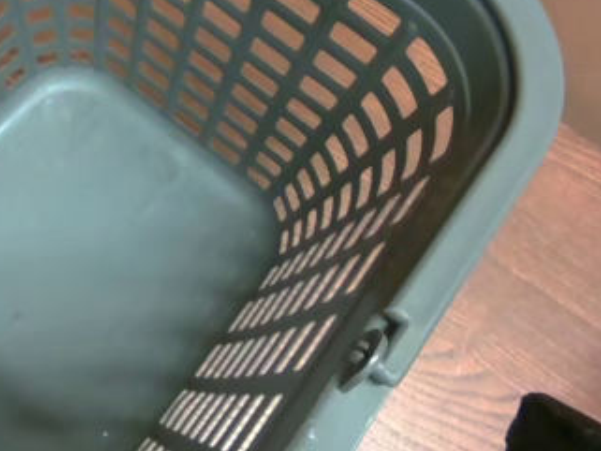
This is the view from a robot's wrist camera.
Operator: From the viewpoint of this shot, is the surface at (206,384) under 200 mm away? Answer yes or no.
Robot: no
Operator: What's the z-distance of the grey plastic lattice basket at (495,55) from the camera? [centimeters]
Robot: Maybe 23.1 cm.
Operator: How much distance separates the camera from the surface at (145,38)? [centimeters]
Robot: I'd say 39.7 cm.
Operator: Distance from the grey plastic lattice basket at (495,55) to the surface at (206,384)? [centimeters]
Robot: About 23.6 cm, straight-line.
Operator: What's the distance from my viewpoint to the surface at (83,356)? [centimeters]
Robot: Somewhere near 40.4 cm.
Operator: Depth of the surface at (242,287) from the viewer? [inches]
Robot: Around 17.5 in.
